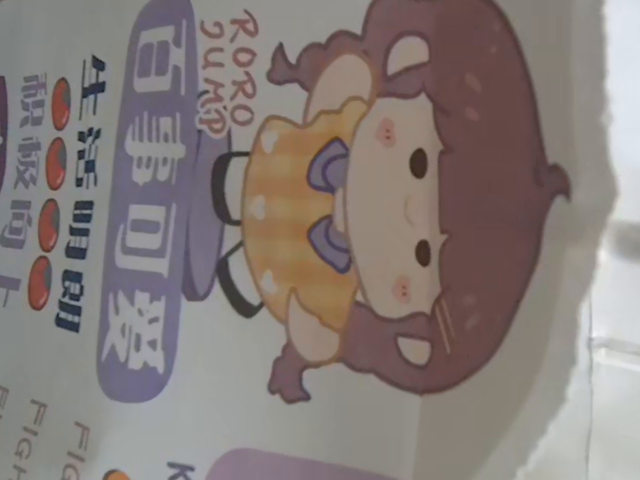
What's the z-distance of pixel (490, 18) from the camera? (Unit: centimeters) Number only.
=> 8.9
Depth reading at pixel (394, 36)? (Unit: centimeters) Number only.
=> 10.2
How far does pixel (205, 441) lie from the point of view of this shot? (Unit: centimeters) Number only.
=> 12.1
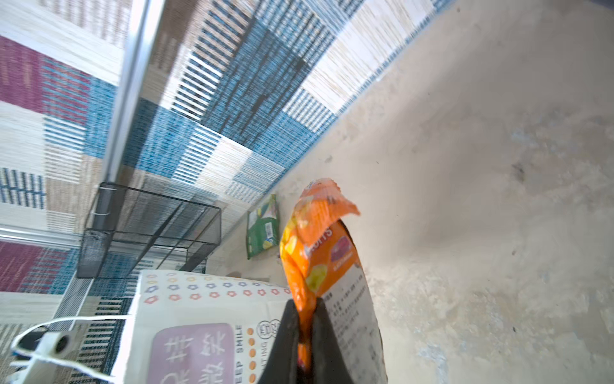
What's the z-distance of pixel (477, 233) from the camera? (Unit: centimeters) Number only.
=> 24.6
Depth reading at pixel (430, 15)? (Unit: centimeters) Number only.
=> 40.2
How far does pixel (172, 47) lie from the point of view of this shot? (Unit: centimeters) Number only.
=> 39.3
